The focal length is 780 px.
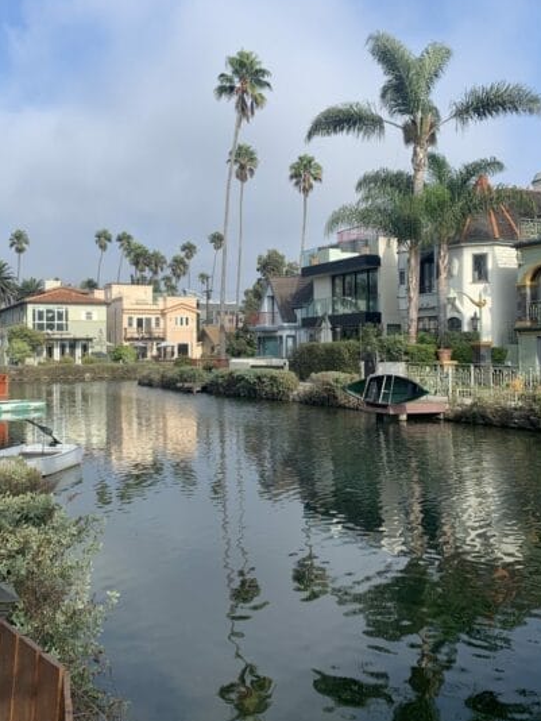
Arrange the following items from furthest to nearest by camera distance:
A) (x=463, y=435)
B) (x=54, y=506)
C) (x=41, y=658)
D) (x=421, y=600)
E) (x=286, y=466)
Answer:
1. (x=463, y=435)
2. (x=286, y=466)
3. (x=421, y=600)
4. (x=54, y=506)
5. (x=41, y=658)

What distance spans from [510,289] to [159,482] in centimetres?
2920

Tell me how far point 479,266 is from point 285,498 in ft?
95.5

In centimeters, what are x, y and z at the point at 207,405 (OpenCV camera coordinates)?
(-352, 250, 4329)

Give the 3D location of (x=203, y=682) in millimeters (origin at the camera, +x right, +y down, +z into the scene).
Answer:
(-697, 3324, 8175)

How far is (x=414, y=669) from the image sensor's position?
8.44 meters

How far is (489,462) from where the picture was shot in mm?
21561

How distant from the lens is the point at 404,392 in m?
32.3

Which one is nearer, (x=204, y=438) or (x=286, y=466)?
(x=286, y=466)

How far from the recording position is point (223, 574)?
11.9m

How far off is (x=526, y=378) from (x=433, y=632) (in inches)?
941

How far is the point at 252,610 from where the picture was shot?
33.8ft

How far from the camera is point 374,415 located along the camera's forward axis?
113 ft

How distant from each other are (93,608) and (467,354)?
3599 cm

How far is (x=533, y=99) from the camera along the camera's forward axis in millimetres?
38397

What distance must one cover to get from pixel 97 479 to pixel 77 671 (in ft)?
45.2

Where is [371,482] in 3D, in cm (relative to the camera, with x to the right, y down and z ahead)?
(247, 298, 1911)

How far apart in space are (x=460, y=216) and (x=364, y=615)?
31980mm

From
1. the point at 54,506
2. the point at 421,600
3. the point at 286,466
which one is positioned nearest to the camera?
the point at 54,506

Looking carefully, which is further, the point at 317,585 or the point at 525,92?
the point at 525,92

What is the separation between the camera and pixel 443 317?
4058cm

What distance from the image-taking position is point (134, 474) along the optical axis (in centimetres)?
2062

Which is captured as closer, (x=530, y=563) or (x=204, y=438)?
(x=530, y=563)
